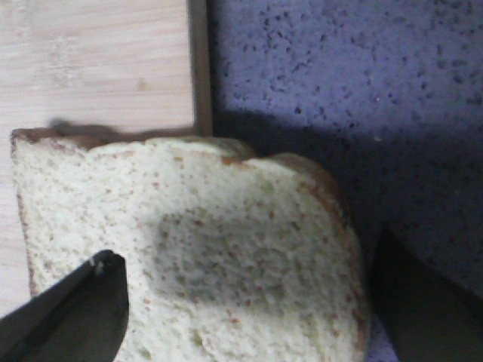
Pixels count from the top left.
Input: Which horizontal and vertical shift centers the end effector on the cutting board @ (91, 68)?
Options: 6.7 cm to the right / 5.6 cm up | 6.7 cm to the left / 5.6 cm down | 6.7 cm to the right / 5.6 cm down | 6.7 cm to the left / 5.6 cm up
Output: 6.7 cm to the left / 5.6 cm up
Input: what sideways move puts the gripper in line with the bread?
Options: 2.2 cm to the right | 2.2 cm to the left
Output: 2.2 cm to the left
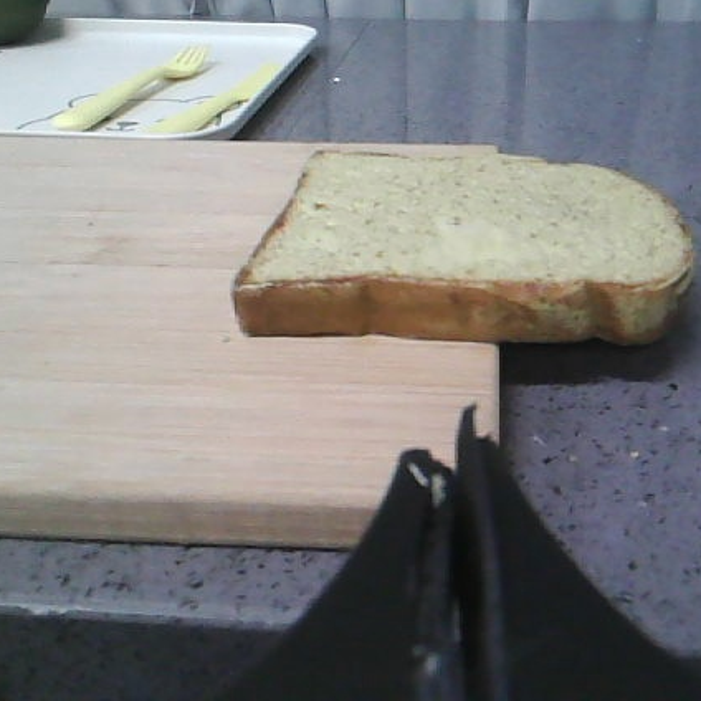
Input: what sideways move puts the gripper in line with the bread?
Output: 0.5 cm to the right
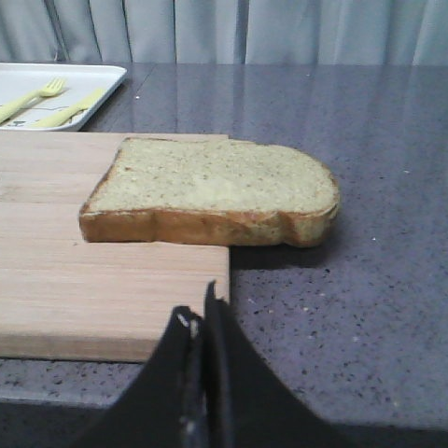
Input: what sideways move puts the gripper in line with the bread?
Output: 0.9 cm to the right
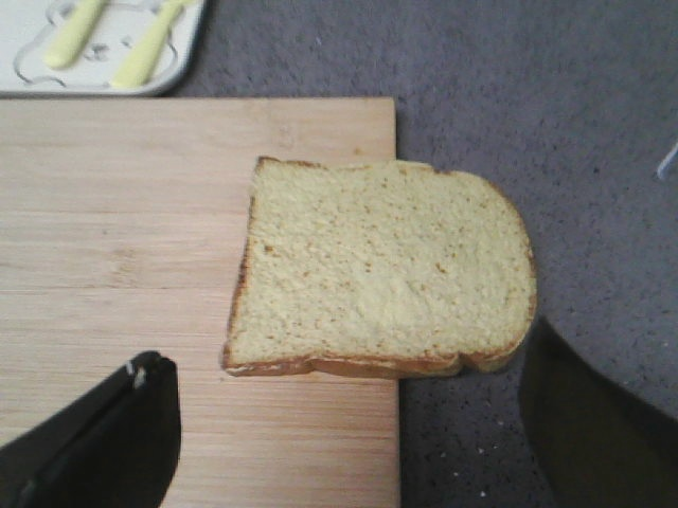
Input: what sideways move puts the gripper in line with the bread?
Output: 1.8 cm to the right
